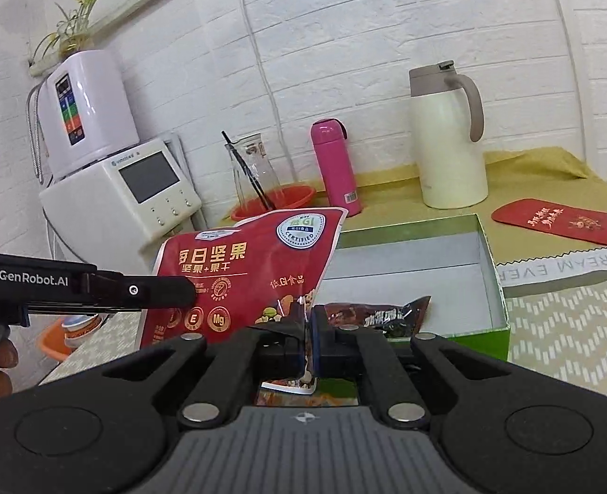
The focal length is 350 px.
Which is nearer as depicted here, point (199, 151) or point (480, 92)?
point (480, 92)

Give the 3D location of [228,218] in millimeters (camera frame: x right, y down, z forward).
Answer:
(-197, -73, 903)

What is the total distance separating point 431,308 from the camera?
0.363 m

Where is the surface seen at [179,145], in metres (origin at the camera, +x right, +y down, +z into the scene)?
(-0.333, -0.268, 0.873)

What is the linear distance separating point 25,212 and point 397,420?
1.222 meters

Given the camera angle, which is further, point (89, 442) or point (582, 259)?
point (582, 259)

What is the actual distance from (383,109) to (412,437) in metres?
0.715

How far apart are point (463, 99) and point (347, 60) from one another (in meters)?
0.262

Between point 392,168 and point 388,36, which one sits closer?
point 388,36

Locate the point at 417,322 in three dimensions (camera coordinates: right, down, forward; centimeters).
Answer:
(11.3, 7.5, 33.1)

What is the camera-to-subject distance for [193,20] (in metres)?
0.705

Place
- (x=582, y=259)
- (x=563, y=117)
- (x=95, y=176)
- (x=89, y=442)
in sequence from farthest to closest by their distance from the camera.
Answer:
1. (x=95, y=176)
2. (x=563, y=117)
3. (x=582, y=259)
4. (x=89, y=442)

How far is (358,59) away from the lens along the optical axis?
64.1cm

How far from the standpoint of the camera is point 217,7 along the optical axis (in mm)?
672

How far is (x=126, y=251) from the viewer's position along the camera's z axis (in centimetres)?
78.4

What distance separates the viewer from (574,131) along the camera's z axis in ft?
1.765

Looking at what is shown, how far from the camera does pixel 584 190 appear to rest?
0.475 metres

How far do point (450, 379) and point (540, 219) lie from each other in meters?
0.504

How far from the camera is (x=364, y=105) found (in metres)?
0.683

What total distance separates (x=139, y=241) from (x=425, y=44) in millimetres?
753

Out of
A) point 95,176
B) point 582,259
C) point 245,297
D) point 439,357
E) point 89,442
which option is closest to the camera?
point 89,442

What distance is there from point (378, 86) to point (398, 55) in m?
0.078

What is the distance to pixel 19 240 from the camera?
83.9 centimetres
